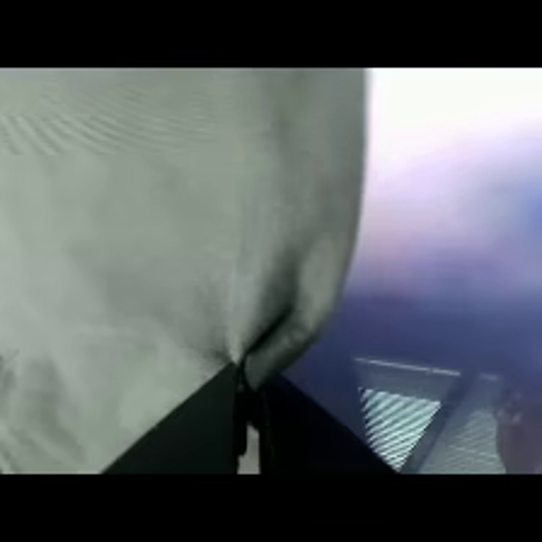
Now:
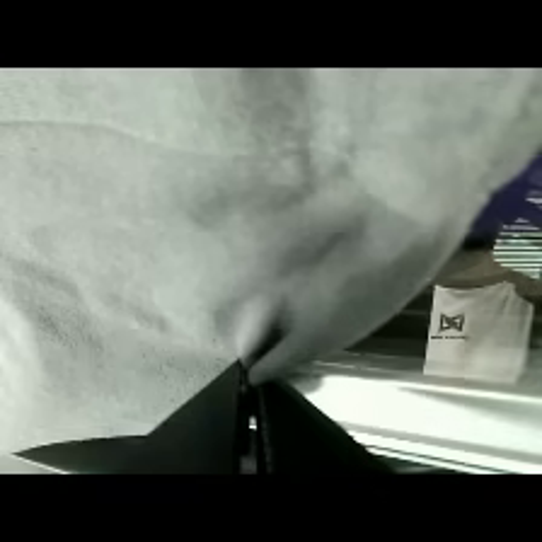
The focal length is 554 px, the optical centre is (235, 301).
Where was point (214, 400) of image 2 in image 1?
on the gripper
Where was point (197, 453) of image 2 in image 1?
on the gripper
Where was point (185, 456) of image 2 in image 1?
on the gripper
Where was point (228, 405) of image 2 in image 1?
on the gripper
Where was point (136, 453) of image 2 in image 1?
on the gripper
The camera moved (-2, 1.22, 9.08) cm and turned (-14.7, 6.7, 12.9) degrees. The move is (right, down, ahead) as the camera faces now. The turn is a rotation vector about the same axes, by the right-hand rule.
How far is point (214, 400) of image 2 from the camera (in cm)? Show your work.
Match in image 1: it moves with the camera, so can't triangulate
Depth ≈ 13.3 cm
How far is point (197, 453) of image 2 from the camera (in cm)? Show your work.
Match in image 1: it moves with the camera, so can't triangulate
Depth ≈ 10.6 cm
